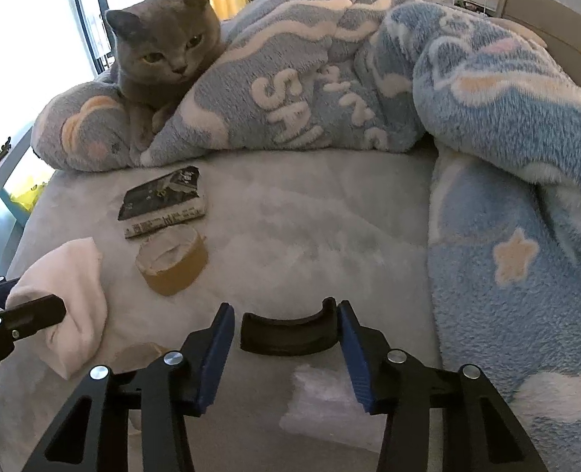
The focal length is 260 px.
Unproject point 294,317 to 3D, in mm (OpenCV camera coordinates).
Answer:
(2, 46, 144)

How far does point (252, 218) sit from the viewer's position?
19.5 cm

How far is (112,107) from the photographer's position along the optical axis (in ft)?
0.684

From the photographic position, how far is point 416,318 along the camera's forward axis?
141 mm

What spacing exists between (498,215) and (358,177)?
0.423 feet

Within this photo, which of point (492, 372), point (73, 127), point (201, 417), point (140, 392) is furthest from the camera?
point (73, 127)

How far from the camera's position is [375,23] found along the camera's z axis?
226 mm

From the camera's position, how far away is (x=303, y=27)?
200 millimetres

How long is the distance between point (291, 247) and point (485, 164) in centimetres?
14.9

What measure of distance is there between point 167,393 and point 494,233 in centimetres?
17.3

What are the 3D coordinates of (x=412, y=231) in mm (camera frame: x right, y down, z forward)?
(94, -3, 186)

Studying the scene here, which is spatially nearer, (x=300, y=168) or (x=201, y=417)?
(x=201, y=417)

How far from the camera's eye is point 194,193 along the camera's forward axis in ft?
0.618

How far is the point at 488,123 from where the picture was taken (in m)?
0.100

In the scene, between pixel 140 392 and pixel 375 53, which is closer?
pixel 140 392

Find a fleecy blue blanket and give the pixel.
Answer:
(499, 122)

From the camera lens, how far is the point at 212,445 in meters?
0.098

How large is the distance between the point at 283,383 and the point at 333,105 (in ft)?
0.760
